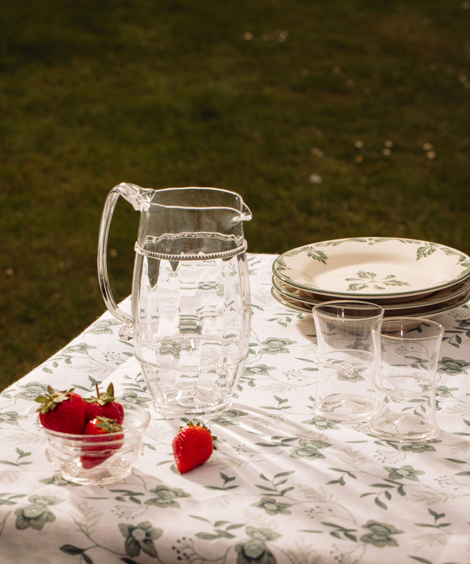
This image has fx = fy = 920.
<question>Do you know how wide the red strawberry at pixel x=192, y=446 is? [inches] Leave out the unit.</question>
<answer>1.4</answer>
<question>Do you know how wide the glass pitcher at pixel x=184, y=294 is? [inches] Leave out the unit.</question>
<answer>5.3</answer>
<question>Edge to edge, how wide is the clear glass tumbler at pixel x=406, y=378? [inches] Leave out the unit.</question>
<answer>2.1</answer>
<question>What is the depth value of the red strawberry at pixel x=192, y=446? [inches] Leave out the unit.</question>
<answer>31.2</answer>
<question>Can you tell how far the glass rim of pitcher at pixel x=201, y=207 is from the camera? [inches] Leave out the unit.</question>
<answer>34.2</answer>
<question>How long is the glass pitcher at pixel x=184, y=294 in actual size? [inches] Leave out the unit.</question>
<answer>8.4</answer>
<question>Guess the length of the clear glass tumbler at pixel x=406, y=378. [inches] Leave out the unit.</question>
<answer>4.5</answer>
